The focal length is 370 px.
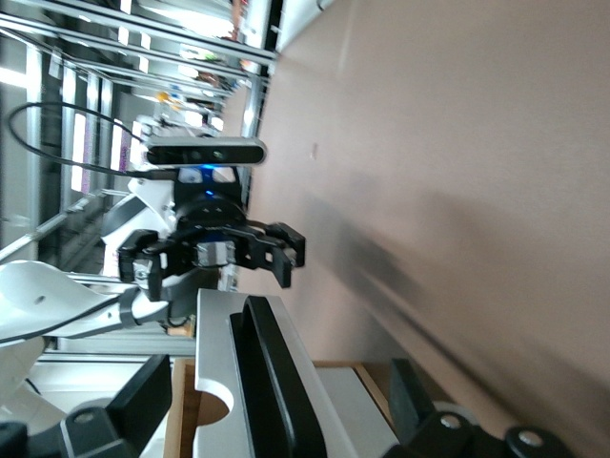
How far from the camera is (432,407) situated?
0.117 metres

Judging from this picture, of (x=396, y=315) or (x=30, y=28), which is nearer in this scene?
(x=396, y=315)

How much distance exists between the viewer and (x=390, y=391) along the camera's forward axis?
0.146 metres

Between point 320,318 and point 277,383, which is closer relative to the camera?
point 277,383

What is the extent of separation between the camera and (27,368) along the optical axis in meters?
0.589

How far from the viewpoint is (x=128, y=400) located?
0.113 metres

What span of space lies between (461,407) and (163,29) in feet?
4.031

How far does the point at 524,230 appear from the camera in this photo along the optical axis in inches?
9.25

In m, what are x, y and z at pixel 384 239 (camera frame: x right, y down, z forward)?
(0.084, 0.010, 0.401)

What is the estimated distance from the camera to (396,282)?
36.9 cm

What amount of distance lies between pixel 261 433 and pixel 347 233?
354 millimetres

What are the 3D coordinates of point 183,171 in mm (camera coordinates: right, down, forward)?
(-122, -58, 362)

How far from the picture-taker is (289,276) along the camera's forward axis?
1.032 ft

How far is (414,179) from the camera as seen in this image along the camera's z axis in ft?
1.181

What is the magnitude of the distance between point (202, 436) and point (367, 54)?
48.8 centimetres

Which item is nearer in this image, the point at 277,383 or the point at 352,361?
the point at 277,383

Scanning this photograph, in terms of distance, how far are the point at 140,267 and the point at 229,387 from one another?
183 mm

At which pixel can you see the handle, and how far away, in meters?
(277,382), 0.166 meters
